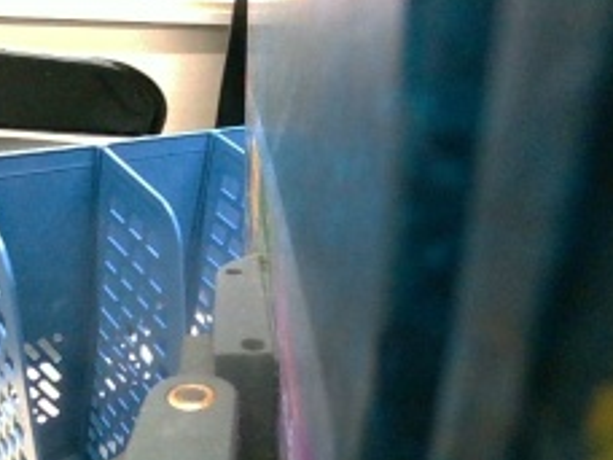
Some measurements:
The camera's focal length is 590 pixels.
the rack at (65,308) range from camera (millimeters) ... 358
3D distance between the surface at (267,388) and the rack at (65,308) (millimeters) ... 309
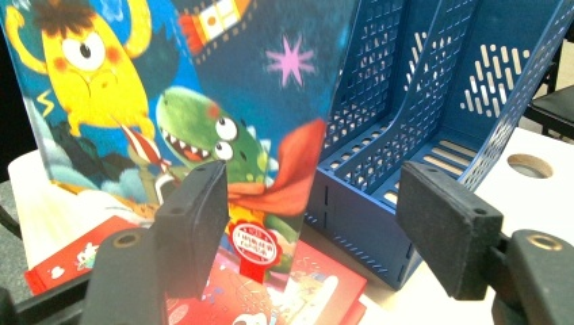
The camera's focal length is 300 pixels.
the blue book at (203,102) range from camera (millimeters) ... 157
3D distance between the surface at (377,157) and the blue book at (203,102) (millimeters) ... 211
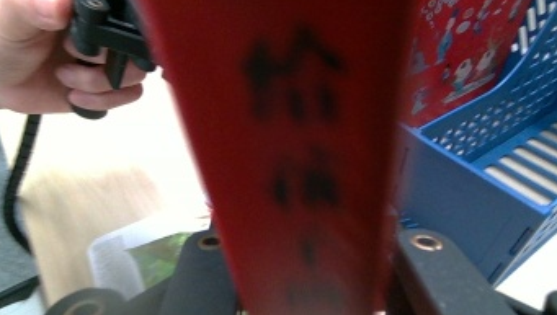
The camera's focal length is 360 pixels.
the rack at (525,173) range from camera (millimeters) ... 333
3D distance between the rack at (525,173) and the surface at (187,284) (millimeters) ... 363
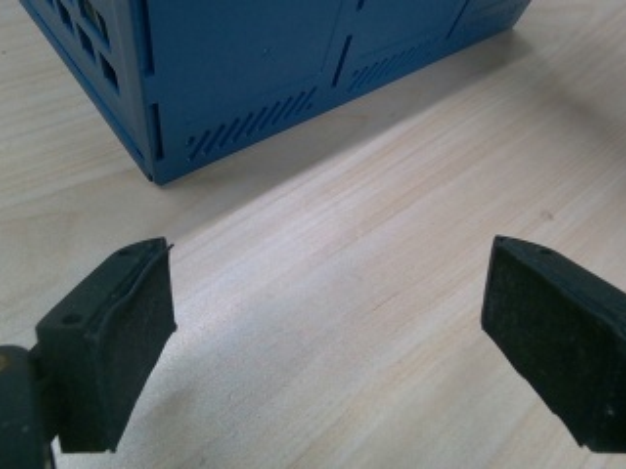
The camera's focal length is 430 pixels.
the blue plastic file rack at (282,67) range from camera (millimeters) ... 152
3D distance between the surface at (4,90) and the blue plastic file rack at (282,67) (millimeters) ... 114
